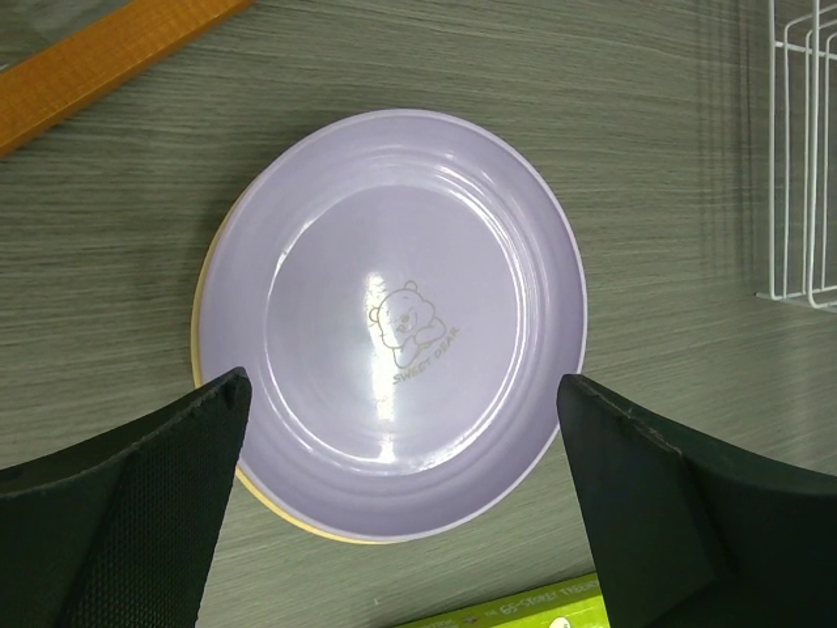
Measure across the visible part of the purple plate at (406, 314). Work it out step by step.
Actual span ≈ 19.5 cm
Opposite edges: (314, 134), (473, 517)
Apparent span = sqrt((473 - 314)^2 + (517 - 134)^2) = 415 px
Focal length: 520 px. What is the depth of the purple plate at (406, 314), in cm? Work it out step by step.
Depth = focal length * actual span / apparent span = 520 * 19.5 / 415 = 24.4 cm
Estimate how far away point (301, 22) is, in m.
0.248
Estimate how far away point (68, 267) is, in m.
0.211
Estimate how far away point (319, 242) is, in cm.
23.5
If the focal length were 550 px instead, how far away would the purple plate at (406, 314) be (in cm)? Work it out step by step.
Depth = focal length * actual span / apparent span = 550 * 19.5 / 415 = 25.8 cm
